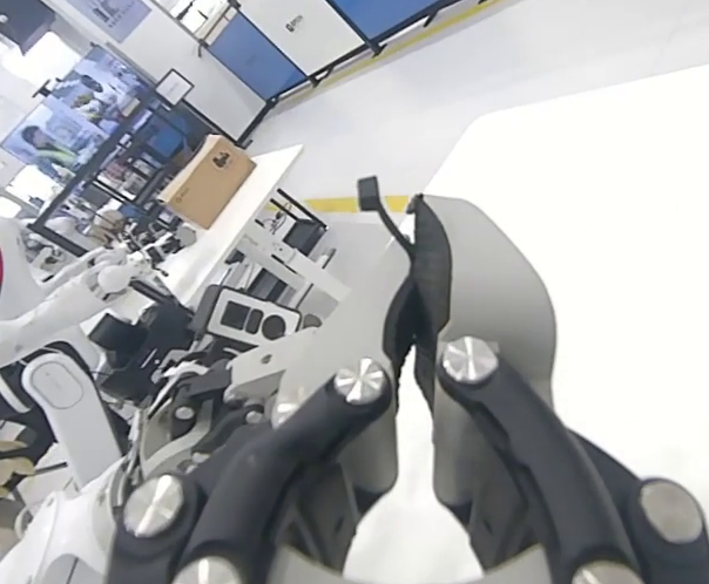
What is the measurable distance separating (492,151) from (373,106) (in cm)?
282.8

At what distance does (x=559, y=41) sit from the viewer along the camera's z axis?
1.970 metres

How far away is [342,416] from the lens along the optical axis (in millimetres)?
85

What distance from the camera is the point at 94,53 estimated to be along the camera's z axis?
4.034m

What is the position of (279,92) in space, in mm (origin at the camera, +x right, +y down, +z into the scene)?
(-647, -1872, 4866)

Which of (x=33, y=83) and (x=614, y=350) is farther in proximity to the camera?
(x=33, y=83)

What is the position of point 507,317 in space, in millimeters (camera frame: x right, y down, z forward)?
(29, 4, 96)

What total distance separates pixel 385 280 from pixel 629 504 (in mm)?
64

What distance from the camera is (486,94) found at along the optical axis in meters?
2.219

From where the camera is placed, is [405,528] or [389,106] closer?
[405,528]

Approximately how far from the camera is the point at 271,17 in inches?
165.20

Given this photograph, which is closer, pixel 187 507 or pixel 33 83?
pixel 187 507

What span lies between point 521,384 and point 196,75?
4.922 meters

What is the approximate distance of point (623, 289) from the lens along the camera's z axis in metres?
0.378

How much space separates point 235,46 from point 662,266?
493.7cm

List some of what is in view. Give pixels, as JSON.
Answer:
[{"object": "black zip tie", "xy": [370, 192]}]

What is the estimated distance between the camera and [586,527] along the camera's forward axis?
6.3cm

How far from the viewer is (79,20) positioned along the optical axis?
3.872 m
